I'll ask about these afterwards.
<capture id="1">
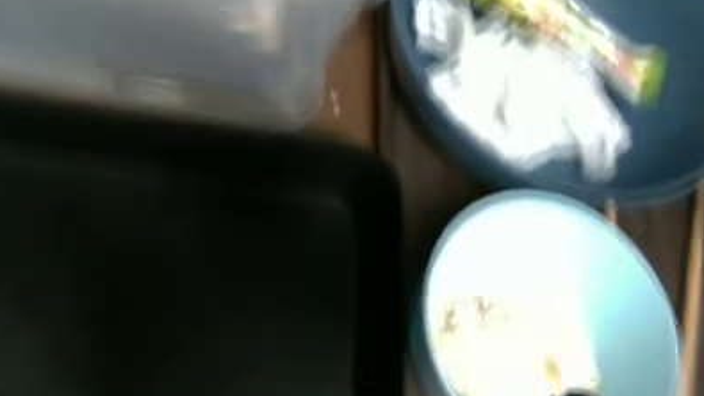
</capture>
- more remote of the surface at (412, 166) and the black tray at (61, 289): The surface at (412, 166)
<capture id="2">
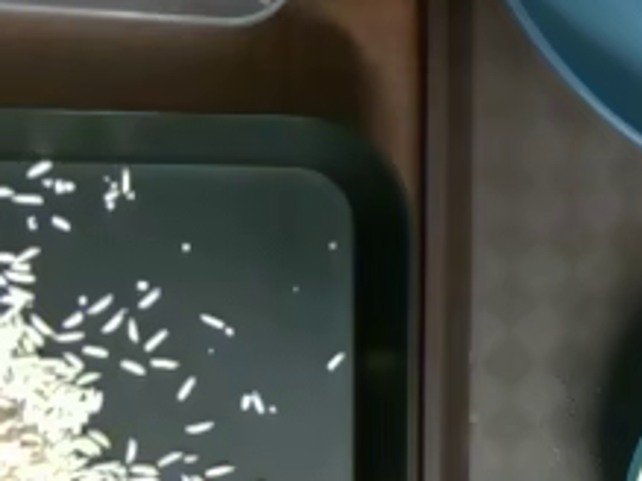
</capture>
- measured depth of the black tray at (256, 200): 25.7 cm
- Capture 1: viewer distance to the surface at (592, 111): 33.3 cm
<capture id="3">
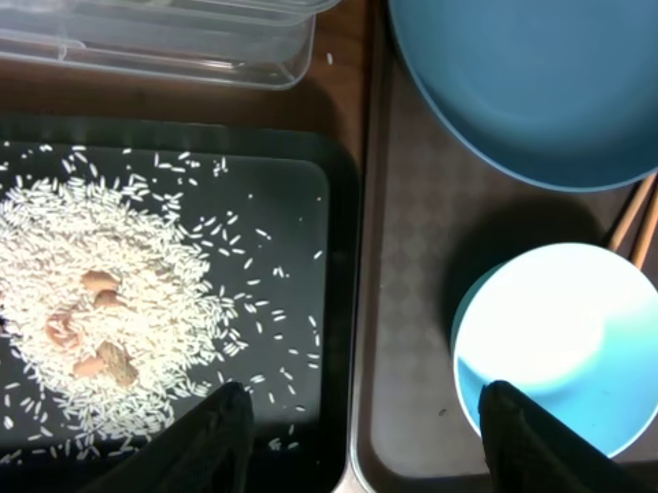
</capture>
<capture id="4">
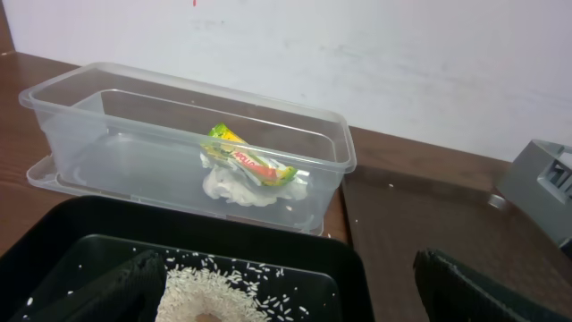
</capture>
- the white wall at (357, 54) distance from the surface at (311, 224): 36.1 cm
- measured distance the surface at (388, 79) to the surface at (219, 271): 47.3 cm
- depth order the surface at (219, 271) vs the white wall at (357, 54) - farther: The white wall at (357, 54)
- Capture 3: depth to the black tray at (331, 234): 25.0 cm
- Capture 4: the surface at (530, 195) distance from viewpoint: 45.9 cm
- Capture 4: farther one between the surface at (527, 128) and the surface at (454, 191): The surface at (527, 128)
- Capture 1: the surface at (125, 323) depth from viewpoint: 24.5 cm
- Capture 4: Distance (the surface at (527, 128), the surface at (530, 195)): 22.9 cm
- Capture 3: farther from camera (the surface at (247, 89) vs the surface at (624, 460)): The surface at (624, 460)
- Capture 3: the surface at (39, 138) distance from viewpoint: 22.0 cm
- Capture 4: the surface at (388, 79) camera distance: 56.3 cm
